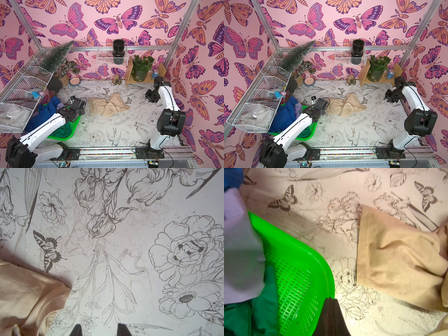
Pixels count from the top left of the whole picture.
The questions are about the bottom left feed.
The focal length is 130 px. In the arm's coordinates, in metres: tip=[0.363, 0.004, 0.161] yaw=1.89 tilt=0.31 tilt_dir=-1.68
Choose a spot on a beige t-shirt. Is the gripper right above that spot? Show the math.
Beige t-shirt: at (16, 305)
Where the gripper would land: (124, 262)
Gap right in the image ≈ -0.217 m
Gap up in the image ≈ -0.097 m
Image right, in the arm's axes = (cos(yaw), sin(yaw)) = (cos(1.89), sin(1.89)) = (-0.314, 0.949)
Image up, in the arm's axes = (-sin(yaw), cos(yaw)) = (-0.949, -0.314)
Move = gap right × image right + gap up × image up = -0.217 × (-0.314, 0.949) + (-0.097) × (-0.949, -0.314) = (0.160, -0.175) m
Goal = tip + move = (0.363, 0.004) + (0.160, -0.175) = (0.523, -0.171) m
Length of the move = √(0.160² + (-0.175)²) = 0.237 m
Lined up (within 0.02 m)? 0.237 ≥ 0.02, so no
